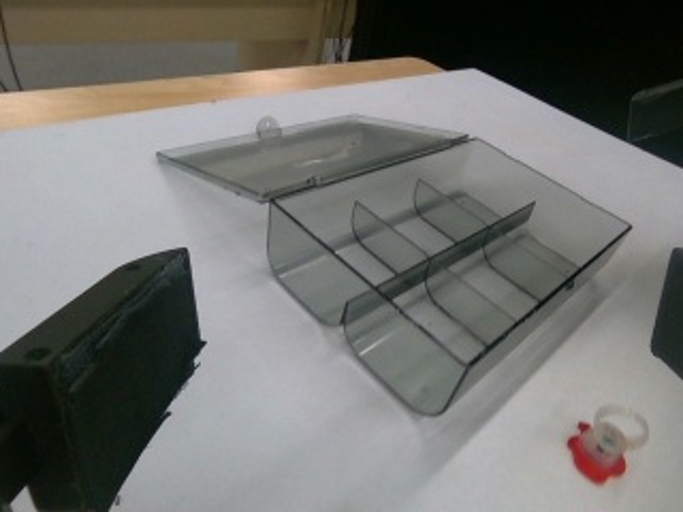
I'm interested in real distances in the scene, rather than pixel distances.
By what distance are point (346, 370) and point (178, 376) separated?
0.134m

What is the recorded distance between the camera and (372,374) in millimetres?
212

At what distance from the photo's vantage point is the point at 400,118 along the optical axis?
451mm

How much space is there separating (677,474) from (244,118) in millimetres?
369

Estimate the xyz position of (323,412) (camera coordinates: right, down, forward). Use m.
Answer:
(-0.007, 0.065, 0.193)

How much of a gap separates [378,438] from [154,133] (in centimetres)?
27.2

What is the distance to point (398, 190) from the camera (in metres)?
0.297

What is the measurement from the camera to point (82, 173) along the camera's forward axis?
0.292m

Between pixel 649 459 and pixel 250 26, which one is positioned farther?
pixel 250 26

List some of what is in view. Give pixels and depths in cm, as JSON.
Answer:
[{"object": "box", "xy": [447, 265], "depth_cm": 26.2}]

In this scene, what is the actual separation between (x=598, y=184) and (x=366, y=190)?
267mm

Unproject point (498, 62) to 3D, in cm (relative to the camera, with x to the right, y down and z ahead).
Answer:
(39.8, -48.8, 114.1)

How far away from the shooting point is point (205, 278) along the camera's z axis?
0.241 m

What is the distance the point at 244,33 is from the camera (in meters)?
1.619

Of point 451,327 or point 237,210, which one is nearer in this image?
point 451,327

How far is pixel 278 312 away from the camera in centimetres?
23.1

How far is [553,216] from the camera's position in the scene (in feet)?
0.996

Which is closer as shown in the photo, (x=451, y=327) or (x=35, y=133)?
(x=451, y=327)
